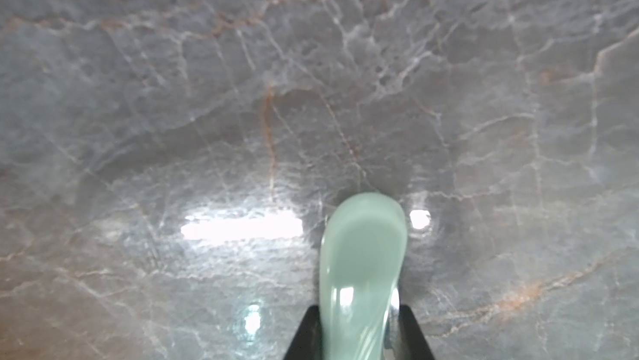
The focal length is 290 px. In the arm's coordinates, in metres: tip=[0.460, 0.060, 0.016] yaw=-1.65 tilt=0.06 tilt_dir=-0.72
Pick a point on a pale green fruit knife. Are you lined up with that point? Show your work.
Pale green fruit knife: pixel (360, 264)
Going straight down, the gripper lands at: (356, 323)
Offset right in the image ≈ 0.001 m
Offset up in the image ≈ 0.026 m
Image right, in the arm's axes = (cos(yaw), sin(yaw)) = (cos(-1.65), sin(-1.65)) = (-0.079, -0.997)
Image up, in the arm's axes = (-sin(yaw), cos(yaw)) = (0.997, -0.079)
Move = offset right × image right + offset up × image up = 0.001 × (-0.079, -0.997) + 0.026 × (0.997, -0.079) = (0.026, -0.003) m
Target = tip + move = (0.460, 0.060) + (0.026, -0.003) = (0.486, 0.057) m
Length of the move = √(0.026² + (-0.003)²) = 0.026 m
Lined up (within 0.02 m)? 0.026 ≥ 0.02, so no
